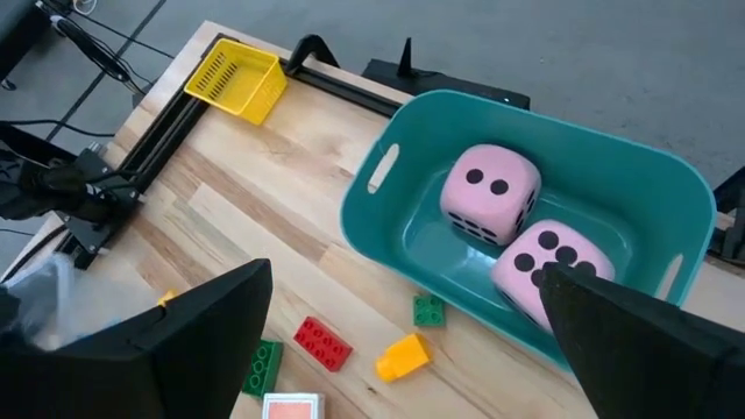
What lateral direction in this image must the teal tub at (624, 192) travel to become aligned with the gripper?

left

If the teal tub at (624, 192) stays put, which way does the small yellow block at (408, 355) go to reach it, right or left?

right

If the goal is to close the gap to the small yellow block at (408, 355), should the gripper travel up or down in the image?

down

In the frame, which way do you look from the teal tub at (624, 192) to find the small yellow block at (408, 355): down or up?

down

